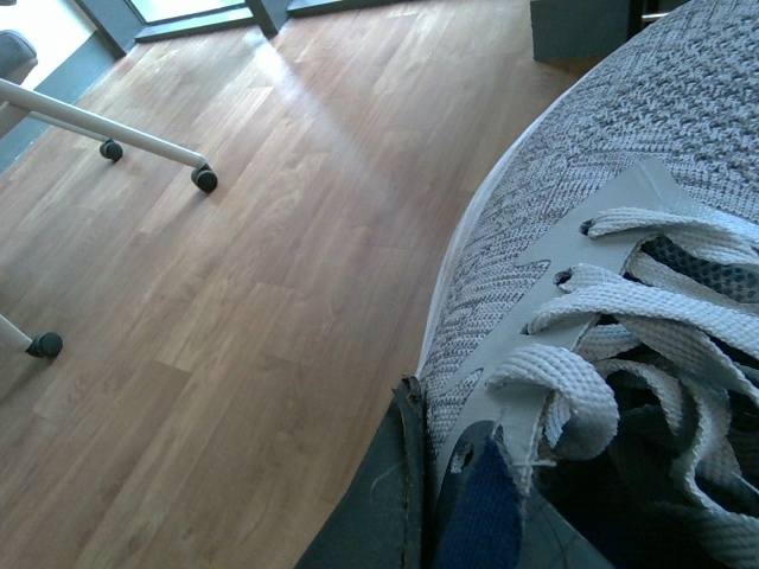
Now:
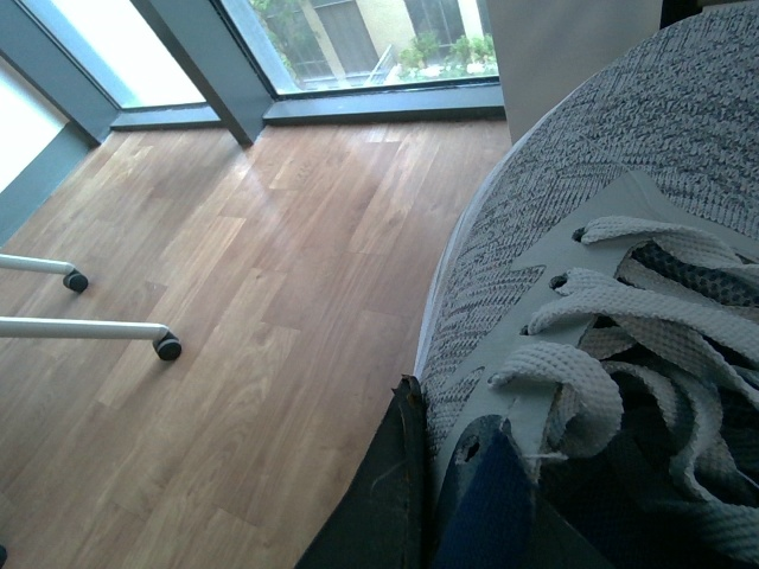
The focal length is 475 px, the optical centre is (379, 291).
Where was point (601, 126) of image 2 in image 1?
moved
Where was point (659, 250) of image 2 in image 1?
on the gripper
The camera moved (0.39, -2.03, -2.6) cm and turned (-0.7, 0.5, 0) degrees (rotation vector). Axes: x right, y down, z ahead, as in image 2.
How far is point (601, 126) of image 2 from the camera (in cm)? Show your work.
Same point in image 1: it moved, so can't triangulate
Estimated depth ≈ 11.9 cm
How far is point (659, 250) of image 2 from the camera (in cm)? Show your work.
Same point in image 1: it moves with the camera, so can't triangulate
Estimated depth ≈ 8.8 cm
